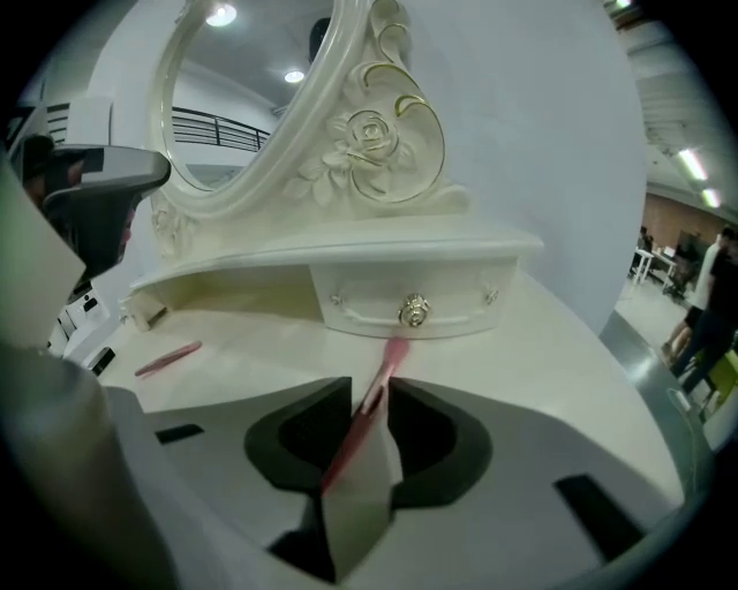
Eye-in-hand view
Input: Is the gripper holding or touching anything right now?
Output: Yes, it has a slim pink tool, possibly a brush, between its black jaws.
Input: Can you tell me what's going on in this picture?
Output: A gripper is working at a cream-coloured vanity table with an ornate mirror, in an indoor space with people in the background.
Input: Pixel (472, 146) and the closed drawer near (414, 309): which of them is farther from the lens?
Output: Between the closed drawer near (414, 309) and pixel (472, 146), the one that lies farther from the camera is pixel (472, 146).
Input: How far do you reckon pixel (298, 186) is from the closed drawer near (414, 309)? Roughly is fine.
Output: The segment joining pixel (298, 186) and the closed drawer near (414, 309) has a length of 21 cm.
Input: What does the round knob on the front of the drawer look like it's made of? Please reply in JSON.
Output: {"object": "drawer knob", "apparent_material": "shiny metal"}
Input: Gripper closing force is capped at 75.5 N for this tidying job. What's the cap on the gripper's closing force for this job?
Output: 75.5 N
